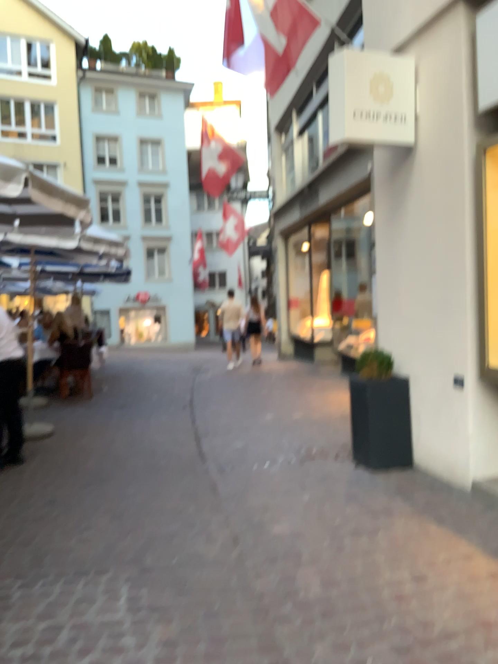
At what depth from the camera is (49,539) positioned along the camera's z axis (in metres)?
3.19

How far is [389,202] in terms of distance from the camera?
14.8 feet

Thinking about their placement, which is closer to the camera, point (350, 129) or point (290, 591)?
point (290, 591)

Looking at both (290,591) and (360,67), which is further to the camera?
(360,67)

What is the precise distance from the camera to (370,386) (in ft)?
14.1

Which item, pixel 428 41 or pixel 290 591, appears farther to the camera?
pixel 428 41

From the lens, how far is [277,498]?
376cm

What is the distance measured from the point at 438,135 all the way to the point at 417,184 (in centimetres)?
40

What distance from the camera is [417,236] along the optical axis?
4.11 metres

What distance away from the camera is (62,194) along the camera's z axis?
9.94 ft

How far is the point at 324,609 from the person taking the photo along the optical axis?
2426 millimetres

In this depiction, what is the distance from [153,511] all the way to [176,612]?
1.19m

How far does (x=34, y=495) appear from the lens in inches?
154

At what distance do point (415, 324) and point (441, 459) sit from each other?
1001 millimetres

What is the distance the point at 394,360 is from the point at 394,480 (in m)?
1.07

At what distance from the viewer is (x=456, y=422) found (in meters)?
3.72

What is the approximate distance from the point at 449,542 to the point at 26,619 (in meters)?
2.09

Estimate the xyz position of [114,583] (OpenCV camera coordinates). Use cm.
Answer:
(-64, 124, 268)

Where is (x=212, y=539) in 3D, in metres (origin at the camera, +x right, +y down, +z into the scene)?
(-0.20, 1.21, 3.16)

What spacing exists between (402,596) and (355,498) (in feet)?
3.99

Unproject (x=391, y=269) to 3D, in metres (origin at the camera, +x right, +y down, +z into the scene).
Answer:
(1.17, -0.45, 4.54)
